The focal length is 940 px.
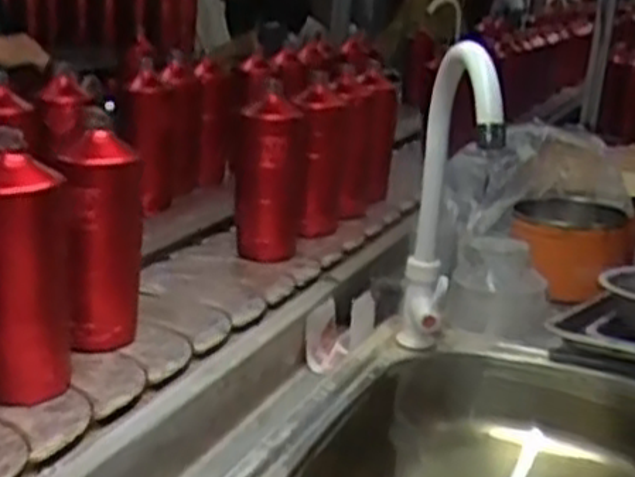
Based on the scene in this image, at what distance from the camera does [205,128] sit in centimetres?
148.8

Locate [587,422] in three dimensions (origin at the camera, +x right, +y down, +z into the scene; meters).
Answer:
(0.274, 0.187, 0.968)

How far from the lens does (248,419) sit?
86.4 cm

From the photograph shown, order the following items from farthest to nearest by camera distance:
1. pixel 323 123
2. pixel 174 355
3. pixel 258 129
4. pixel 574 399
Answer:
pixel 323 123, pixel 258 129, pixel 574 399, pixel 174 355

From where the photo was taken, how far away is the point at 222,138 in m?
1.502

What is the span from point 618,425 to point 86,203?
0.568m

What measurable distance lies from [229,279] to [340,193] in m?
0.354

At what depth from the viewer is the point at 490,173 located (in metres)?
1.171

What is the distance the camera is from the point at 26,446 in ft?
2.203

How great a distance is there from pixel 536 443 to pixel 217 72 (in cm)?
86.7

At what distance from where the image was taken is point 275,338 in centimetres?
92.8

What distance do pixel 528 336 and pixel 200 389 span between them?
37.8 cm

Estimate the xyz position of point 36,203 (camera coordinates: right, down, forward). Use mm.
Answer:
(-215, -27, 707)

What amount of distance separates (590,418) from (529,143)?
396 millimetres

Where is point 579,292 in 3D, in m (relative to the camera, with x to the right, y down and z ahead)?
(0.337, 0.069, 1.226)

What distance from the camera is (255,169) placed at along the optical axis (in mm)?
1117

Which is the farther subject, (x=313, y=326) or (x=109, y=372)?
(x=313, y=326)

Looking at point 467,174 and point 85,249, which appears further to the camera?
point 467,174

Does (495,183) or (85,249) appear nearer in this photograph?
(85,249)

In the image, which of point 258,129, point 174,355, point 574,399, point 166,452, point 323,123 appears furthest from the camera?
point 323,123

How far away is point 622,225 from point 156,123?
0.620m

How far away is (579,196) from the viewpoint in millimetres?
1252

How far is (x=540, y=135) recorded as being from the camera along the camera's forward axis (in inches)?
48.67
